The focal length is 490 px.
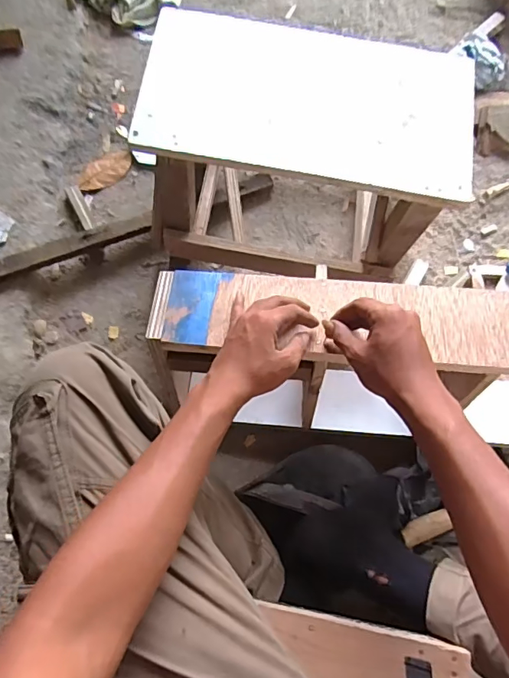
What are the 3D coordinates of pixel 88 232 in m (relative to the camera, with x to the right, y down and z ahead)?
(-0.279, -0.177, 0.812)

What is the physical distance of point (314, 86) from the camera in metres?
0.65

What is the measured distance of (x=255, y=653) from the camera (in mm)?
394

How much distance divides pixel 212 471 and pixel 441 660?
381mm

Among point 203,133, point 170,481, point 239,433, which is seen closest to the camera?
point 170,481

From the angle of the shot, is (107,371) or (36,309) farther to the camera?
(36,309)

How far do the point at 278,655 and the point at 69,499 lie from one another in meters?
0.22

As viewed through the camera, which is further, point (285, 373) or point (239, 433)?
point (239, 433)

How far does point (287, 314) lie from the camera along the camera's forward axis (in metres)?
0.51

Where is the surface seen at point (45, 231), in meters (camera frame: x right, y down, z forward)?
(-0.367, -0.188, 0.846)

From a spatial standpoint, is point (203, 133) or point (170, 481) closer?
point (170, 481)

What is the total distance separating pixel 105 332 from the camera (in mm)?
800

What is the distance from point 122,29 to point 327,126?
2.090ft

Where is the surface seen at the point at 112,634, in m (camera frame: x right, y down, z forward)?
(-0.091, 0.190, 0.299)

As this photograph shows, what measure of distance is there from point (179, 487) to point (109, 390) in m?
0.13

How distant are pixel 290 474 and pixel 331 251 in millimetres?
402

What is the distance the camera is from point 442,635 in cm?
49.9

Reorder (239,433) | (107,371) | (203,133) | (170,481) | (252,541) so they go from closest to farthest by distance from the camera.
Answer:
(170,481) < (107,371) < (252,541) < (203,133) < (239,433)

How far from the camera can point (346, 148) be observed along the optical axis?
62.9 centimetres

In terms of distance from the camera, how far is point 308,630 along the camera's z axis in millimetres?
486

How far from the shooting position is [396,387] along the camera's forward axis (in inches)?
17.18

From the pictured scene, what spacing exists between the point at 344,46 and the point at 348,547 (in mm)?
667

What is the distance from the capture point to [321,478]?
0.72 metres
